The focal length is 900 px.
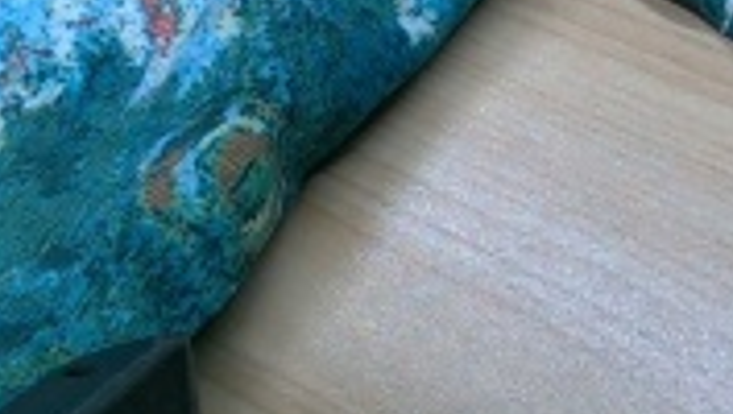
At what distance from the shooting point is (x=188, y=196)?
0.333 ft

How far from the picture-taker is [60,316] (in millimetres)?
101

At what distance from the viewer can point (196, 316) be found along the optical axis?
0.338 feet

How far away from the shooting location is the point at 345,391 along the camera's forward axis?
0.339 feet

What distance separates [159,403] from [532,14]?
8.0 centimetres

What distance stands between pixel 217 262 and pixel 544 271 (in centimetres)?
3.7

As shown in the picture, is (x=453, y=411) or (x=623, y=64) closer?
(x=453, y=411)

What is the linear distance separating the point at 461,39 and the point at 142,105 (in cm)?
4.4

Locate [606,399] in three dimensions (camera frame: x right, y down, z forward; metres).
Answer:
(0.027, 0.021, 0.097)

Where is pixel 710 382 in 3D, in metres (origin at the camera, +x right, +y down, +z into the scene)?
(0.038, 0.020, 0.095)

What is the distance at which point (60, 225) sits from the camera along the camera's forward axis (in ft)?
0.35

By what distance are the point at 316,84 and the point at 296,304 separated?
2.6 centimetres

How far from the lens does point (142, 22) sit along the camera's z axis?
125mm

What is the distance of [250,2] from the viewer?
116 mm

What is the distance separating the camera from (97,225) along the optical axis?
4.11 inches

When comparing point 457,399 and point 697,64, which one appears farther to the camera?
point 697,64

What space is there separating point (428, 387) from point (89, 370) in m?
0.04

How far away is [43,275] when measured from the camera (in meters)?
0.10

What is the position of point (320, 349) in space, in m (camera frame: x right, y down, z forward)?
(-0.005, 0.017, 0.107)

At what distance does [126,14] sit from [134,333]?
0.04 meters
